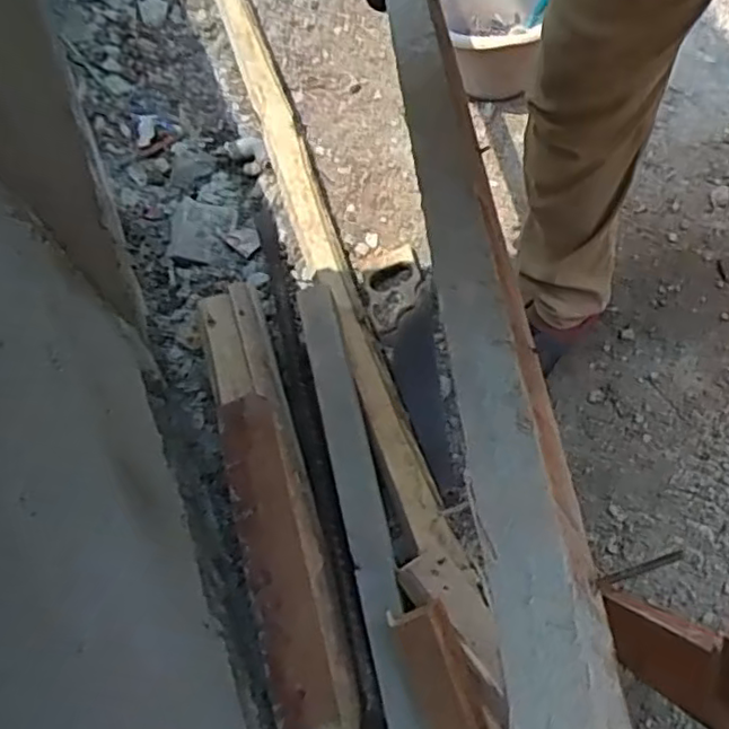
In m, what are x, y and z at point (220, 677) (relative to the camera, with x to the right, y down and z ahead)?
(-0.136, 0.305, 0.687)

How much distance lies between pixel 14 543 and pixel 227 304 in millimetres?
655

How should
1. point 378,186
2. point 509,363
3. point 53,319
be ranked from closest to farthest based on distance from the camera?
point 509,363, point 53,319, point 378,186

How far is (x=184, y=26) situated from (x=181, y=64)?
85 mm

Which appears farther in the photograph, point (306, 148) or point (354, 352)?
point (306, 148)

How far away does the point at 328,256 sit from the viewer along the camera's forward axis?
1.084m

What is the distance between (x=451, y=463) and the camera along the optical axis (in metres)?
0.937

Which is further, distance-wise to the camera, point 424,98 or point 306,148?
point 306,148

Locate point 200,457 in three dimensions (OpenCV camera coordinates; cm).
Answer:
(-22.4, 13.3, 100.9)

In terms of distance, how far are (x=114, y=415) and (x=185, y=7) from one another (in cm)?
102.2

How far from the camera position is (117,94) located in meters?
1.359

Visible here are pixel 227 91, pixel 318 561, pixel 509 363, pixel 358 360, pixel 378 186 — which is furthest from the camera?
pixel 227 91

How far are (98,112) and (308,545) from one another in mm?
905

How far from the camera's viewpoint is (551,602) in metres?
0.238

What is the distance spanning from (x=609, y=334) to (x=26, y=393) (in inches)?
29.60

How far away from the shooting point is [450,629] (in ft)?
2.473

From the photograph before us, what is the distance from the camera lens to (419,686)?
0.743m

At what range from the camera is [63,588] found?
1.482ft

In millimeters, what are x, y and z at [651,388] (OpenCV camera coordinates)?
(411, 35, 934)

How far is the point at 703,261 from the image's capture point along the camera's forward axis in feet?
3.335

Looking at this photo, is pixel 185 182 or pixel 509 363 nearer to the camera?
pixel 509 363

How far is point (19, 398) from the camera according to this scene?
1.658ft

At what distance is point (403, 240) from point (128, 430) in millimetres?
561
